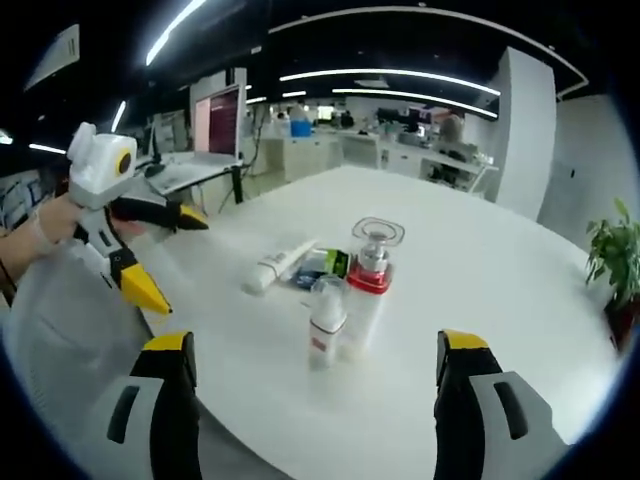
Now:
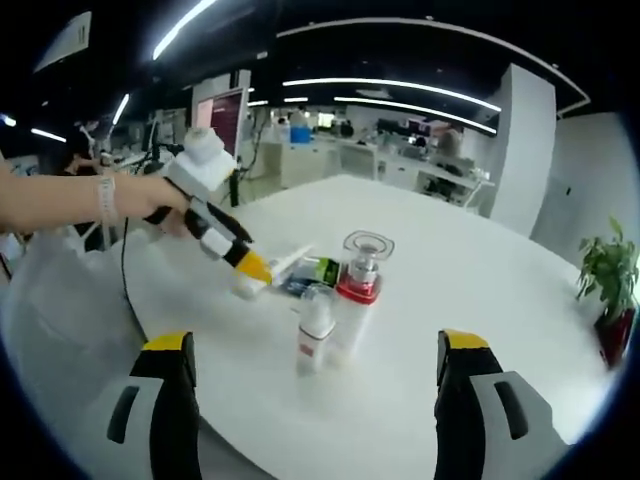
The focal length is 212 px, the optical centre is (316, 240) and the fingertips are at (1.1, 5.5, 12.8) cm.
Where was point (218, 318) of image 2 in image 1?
[227, 315]
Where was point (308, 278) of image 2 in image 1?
[317, 271]
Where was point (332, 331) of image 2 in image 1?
[344, 324]
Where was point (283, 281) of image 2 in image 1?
[292, 275]
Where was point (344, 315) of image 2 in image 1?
[356, 306]
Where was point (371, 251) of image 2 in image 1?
[381, 238]
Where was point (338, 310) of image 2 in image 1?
[349, 301]
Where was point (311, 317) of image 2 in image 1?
[322, 310]
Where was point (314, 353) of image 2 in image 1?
[326, 348]
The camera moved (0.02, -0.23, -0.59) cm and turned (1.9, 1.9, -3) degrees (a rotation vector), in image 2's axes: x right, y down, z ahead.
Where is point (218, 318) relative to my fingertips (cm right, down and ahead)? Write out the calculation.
In image 1: (227, 315)
Lens distortion: too large to triangulate
Depth ~ 27.4 cm
Right of the camera ~ -14.5 cm
Down from the camera ~ 11.4 cm
From the fingertips = (right, down, depth) - fingertips = (-14.5, 11.4, 27.4) - (1.1, 5.5, 12.8) = (-15.6, 5.9, 14.6) cm
Is that point where the fingertips would close? no
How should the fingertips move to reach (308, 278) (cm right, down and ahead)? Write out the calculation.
In image 1: (317, 271)
Lens distortion: small
With the camera's turn undone = (317, 271) rotated by (-1.9, -1.9, 3) degrees = (308, 278)
Parallax in x = 308 - 308 = 0 px, too small to triangulate
Depth ~ 36.3 cm
Right of the camera = (x - centre x) * depth / focal length = (308 - 316) * 36.3 / 212 = -1.4 cm
Down from the camera = (y - centre y) * depth / focal length = (278 - 240) * 36.3 / 212 = 6.5 cm
From the fingertips = (right, down, depth) - fingertips = (-1.4, 6.5, 36.3) - (1.1, 5.5, 12.8) = (-2.5, 1.0, 23.5) cm
Is that point where the fingertips would close? no
